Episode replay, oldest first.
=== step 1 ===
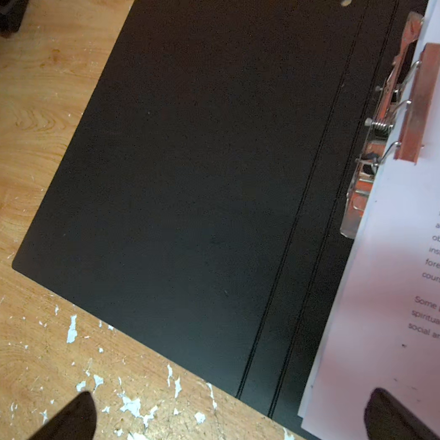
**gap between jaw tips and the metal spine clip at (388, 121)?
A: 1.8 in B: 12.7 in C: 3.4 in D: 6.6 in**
D

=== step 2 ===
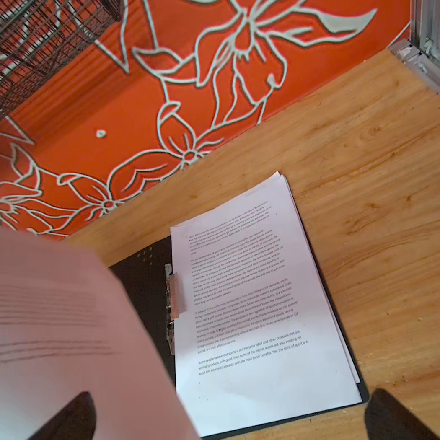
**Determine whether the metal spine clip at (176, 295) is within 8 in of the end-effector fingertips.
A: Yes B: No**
B

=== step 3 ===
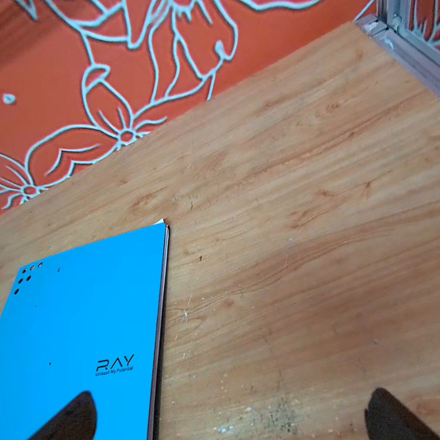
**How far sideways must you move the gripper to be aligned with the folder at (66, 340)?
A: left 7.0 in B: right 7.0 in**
A

